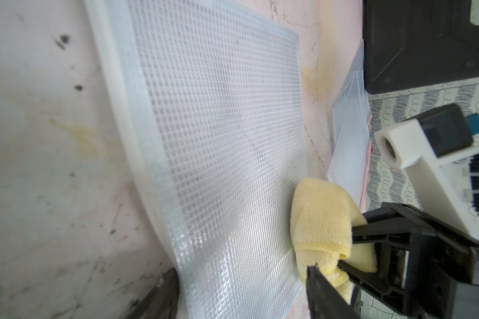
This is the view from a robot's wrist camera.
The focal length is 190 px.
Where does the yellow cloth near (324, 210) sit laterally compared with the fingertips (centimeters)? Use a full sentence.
The TCP must translate sideways to align with the yellow cloth near (324, 210), by 6.3 cm to the right.
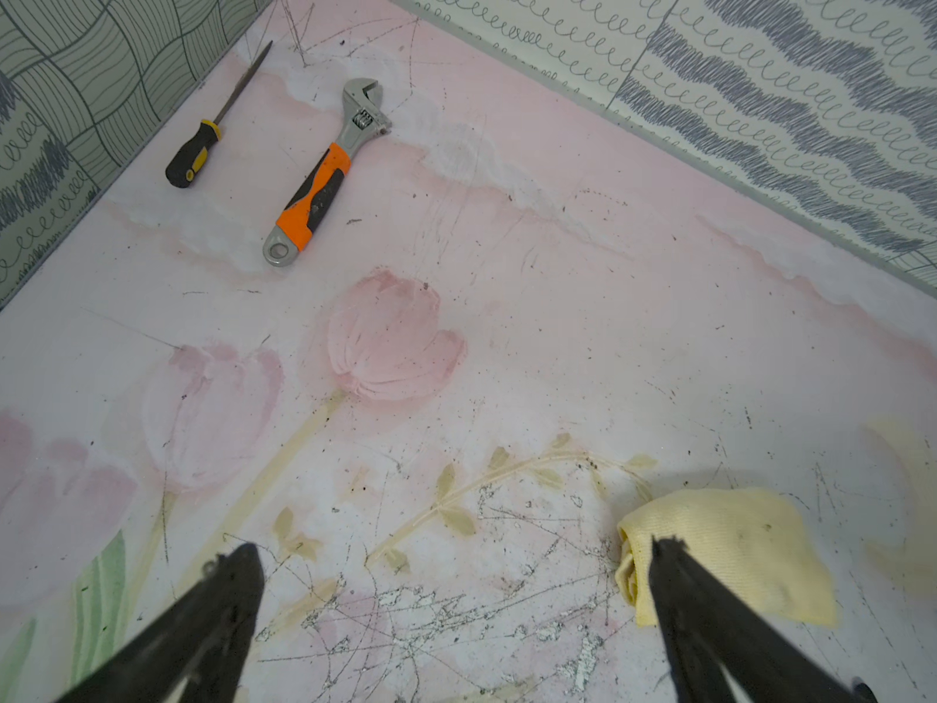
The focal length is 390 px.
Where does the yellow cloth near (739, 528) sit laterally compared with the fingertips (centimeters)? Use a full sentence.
The TCP must translate sideways to align with the yellow cloth near (739, 528), by 20.7 cm to the right.
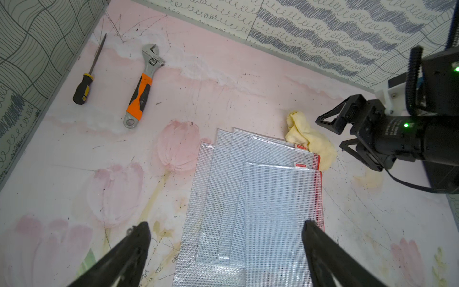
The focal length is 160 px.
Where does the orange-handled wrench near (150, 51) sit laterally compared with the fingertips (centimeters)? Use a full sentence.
The TCP must translate sideways to align with the orange-handled wrench near (150, 51), by 17.3 cm to the left.
